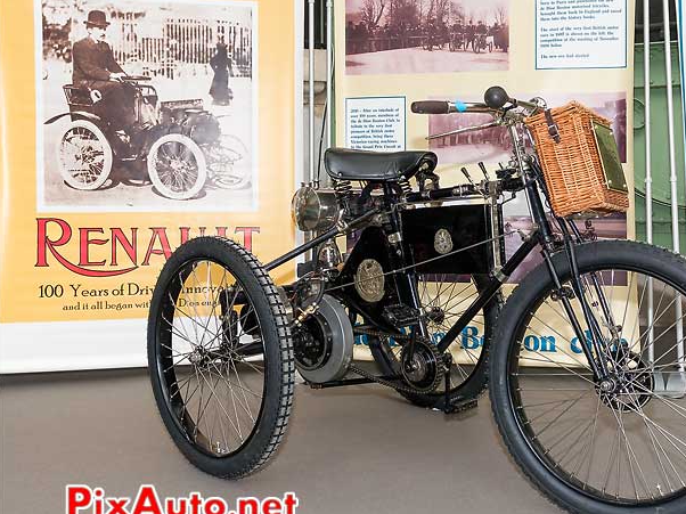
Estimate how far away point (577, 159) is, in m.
1.917
